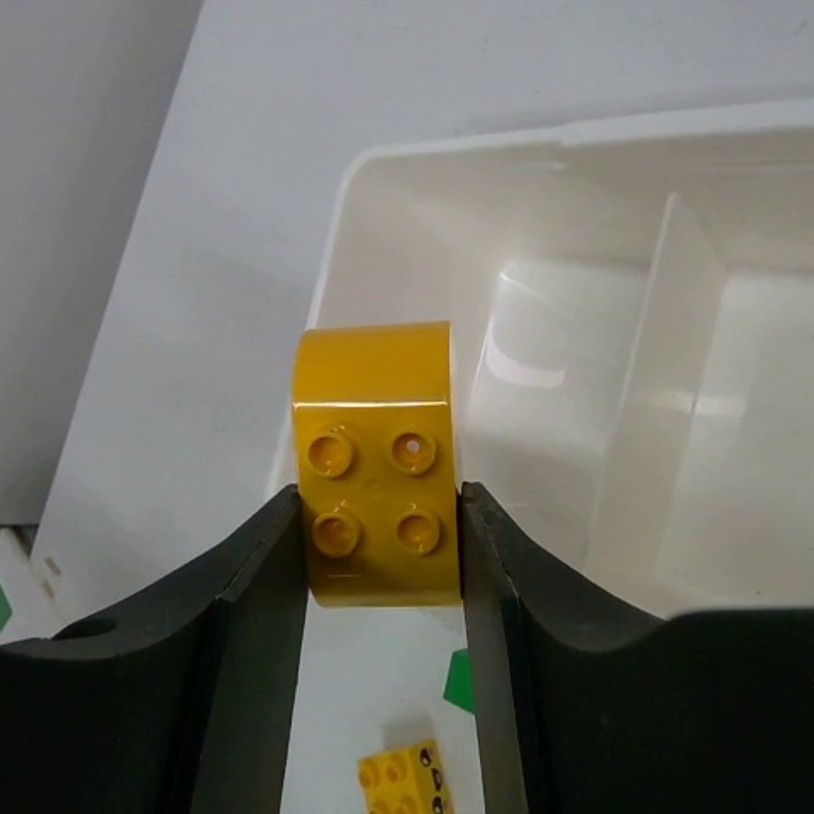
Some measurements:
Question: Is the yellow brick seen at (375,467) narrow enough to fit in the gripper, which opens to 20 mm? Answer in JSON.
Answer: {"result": false}

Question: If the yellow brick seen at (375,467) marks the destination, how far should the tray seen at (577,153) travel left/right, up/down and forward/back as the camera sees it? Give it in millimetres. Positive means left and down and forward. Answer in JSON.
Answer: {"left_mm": 53, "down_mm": 82, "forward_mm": -54}

